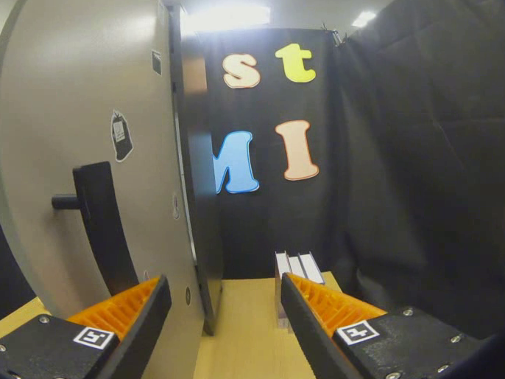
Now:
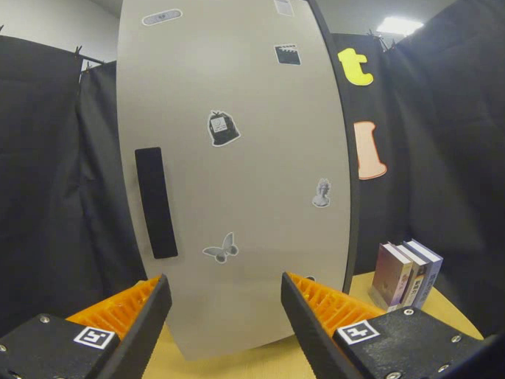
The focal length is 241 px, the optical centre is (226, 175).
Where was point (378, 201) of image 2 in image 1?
[309, 203]
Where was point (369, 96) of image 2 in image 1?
[308, 93]
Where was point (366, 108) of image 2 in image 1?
[304, 106]
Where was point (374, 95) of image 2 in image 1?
[315, 92]
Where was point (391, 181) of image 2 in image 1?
[325, 182]
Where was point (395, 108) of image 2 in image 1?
[338, 106]
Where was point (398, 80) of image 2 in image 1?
[345, 75]
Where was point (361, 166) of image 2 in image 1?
[291, 166]
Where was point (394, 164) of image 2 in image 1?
[329, 165]
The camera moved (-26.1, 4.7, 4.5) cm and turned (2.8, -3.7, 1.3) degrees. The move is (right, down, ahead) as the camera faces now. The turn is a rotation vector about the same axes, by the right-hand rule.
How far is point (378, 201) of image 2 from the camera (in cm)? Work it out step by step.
Match in image 1: (309, 203)
Lens distortion: too large to triangulate
Depth ≈ 94.4 cm
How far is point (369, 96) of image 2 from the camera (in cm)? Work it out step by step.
Match in image 1: (308, 93)
Lens distortion: too large to triangulate
Depth ≈ 97.3 cm
